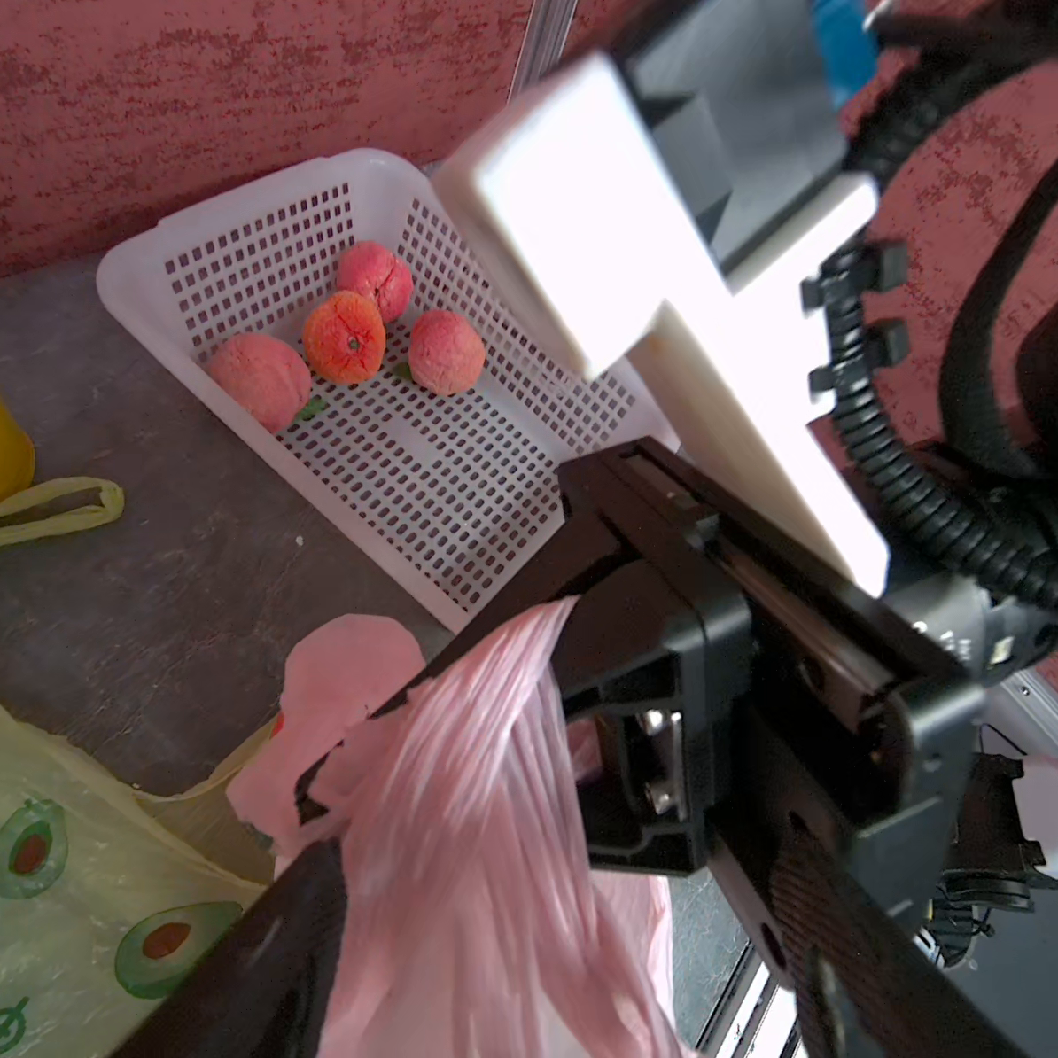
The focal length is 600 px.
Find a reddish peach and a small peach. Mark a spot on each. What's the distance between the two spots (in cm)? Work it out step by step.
Reddish peach: pixel (446, 352), depth ≈ 49.0 cm
Small peach: pixel (346, 326), depth ≈ 45.9 cm
Gap across the image ≈ 7.2 cm
Depth gap = 49.0 − 45.9 = 3.1 cm
Total distance = √(gap across the image² + depth gap²) = √(7.2² + 3.1²) = 7.8 cm
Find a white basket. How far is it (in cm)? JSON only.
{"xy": [428, 474], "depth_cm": 49.9}
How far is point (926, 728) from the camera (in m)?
0.08
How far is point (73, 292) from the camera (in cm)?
46.0
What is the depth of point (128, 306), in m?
0.36
